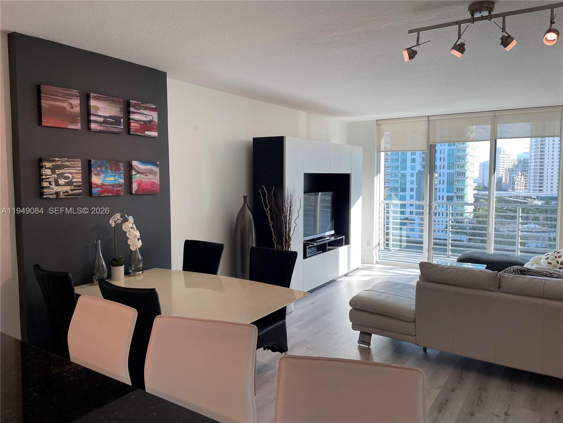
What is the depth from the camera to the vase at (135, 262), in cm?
370.5
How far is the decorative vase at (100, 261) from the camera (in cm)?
341.1
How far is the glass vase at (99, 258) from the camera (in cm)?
341.1
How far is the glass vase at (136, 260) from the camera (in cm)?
370.5
